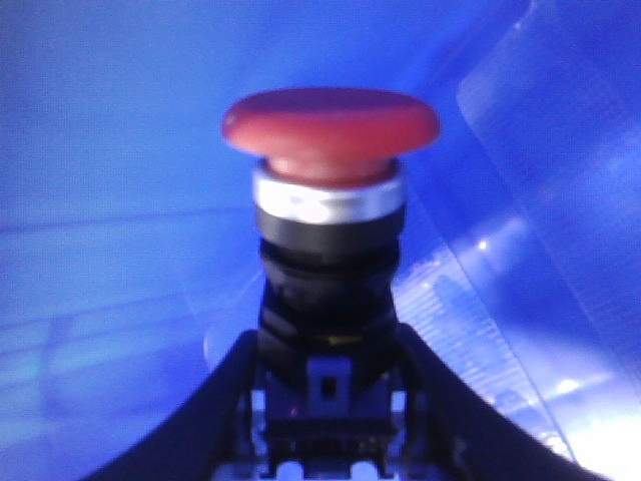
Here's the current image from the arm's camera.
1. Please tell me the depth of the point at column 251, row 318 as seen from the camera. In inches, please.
About 9.2 inches.
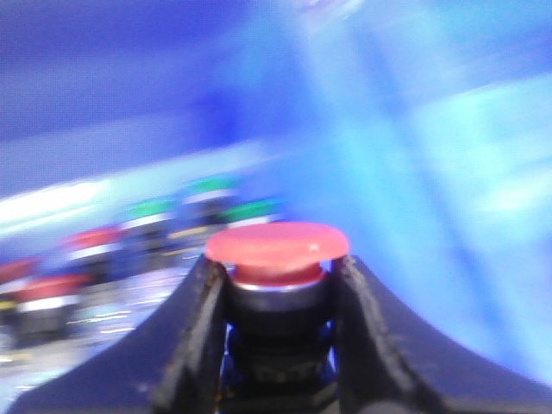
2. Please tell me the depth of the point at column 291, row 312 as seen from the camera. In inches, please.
About 3.4 inches.
